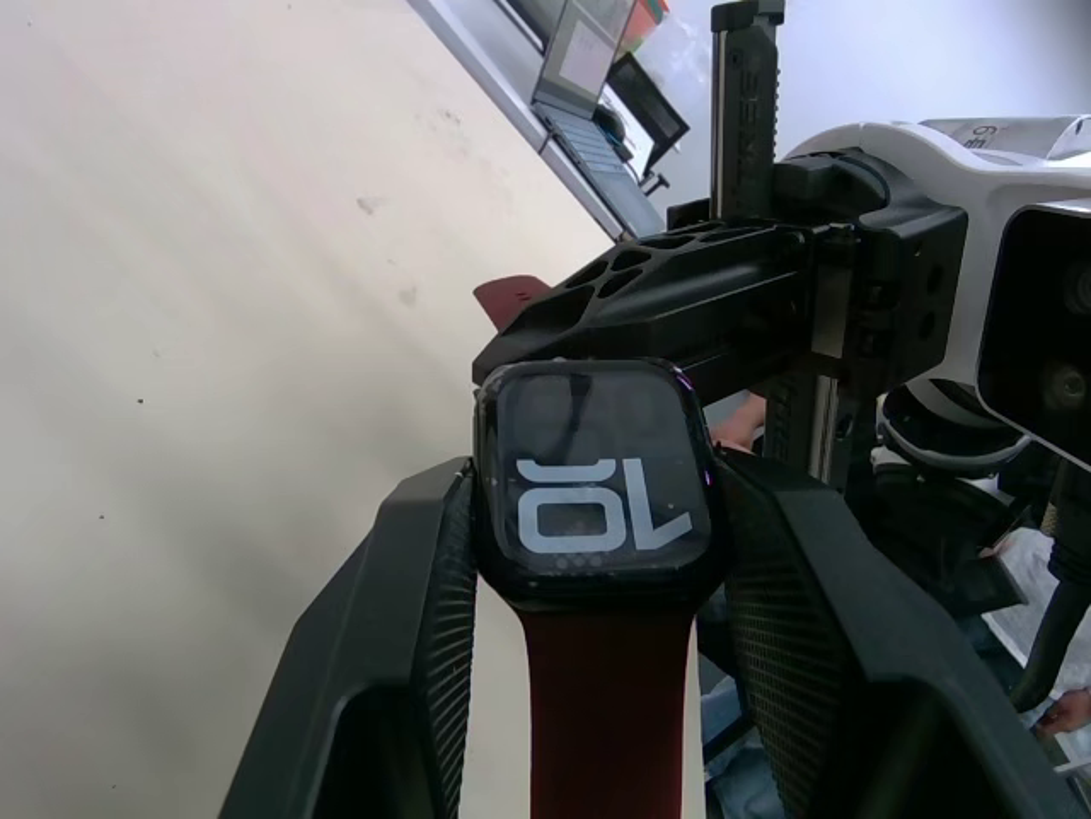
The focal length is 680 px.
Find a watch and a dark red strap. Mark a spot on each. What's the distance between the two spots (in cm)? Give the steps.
Watch: at (600, 512), depth: about 9.0 cm
Dark red strap: at (607, 673), depth: about 8.7 cm
Difference in the image plane: about 2.0 cm
Depth difference = 9.0 - 8.7 = 0.3 cm
Total distance = sqrt(difference in the image plane^2 + depth difference^2) = sqrt(2.0^2 + 0.3^2) = 2.0 cm
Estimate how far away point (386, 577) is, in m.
0.070
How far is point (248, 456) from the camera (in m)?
0.207
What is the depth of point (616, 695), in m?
0.087
